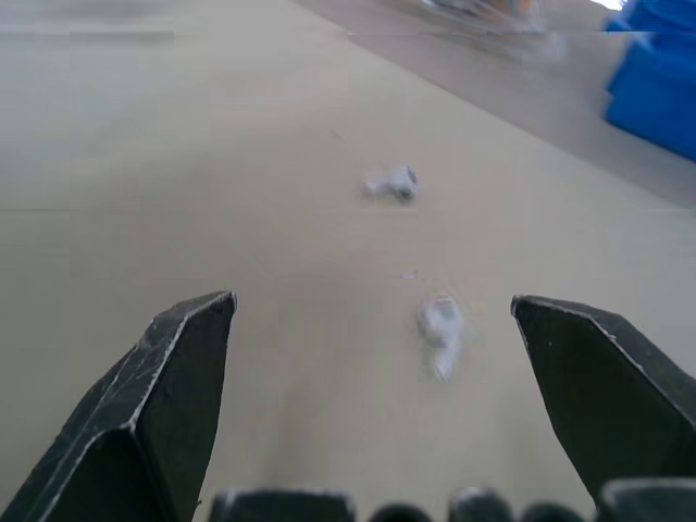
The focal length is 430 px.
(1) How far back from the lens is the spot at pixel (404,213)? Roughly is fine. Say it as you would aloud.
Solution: twenty-one centimetres
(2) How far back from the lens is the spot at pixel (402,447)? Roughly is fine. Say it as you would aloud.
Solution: thirteen centimetres
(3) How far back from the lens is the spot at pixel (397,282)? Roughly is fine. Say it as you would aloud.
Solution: eighteen centimetres
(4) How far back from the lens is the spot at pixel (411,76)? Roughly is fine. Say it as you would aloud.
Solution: thirty-two centimetres
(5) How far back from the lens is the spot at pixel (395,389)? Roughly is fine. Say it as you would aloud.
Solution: fifteen centimetres
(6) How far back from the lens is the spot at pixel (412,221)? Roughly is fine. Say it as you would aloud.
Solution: twenty-one centimetres
